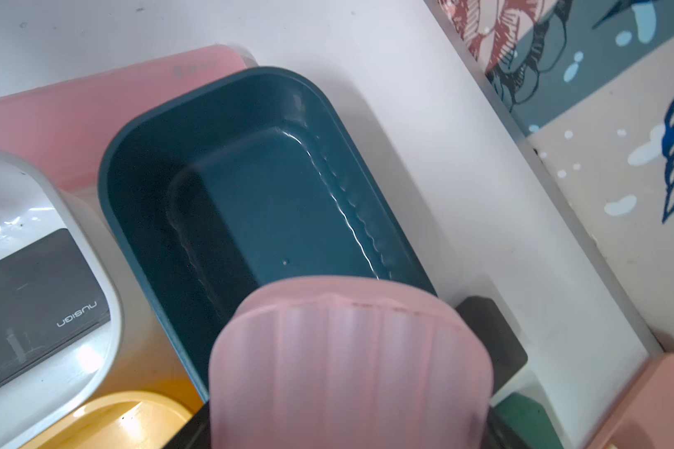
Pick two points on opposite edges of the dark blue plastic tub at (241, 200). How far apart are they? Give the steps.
Physical span ≈ 16.6 cm
Edge pixels: (140, 282), (364, 162)
Span in the image = √((364 − 140)² + (282 − 162)²) = 254 px
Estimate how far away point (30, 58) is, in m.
0.238
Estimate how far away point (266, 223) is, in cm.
24.6
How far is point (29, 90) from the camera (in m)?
0.226
